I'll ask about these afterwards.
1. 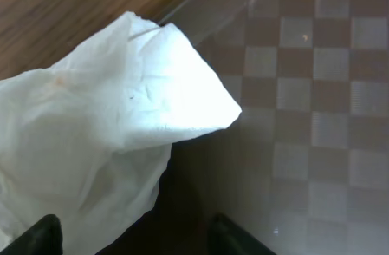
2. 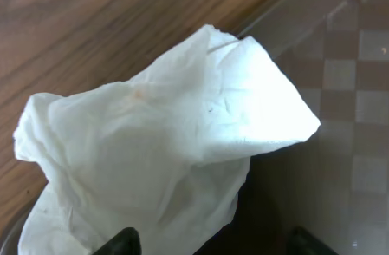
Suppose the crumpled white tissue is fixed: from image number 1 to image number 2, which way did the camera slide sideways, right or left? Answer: left
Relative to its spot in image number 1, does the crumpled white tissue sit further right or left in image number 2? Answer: right
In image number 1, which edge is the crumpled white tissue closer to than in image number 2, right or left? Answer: left
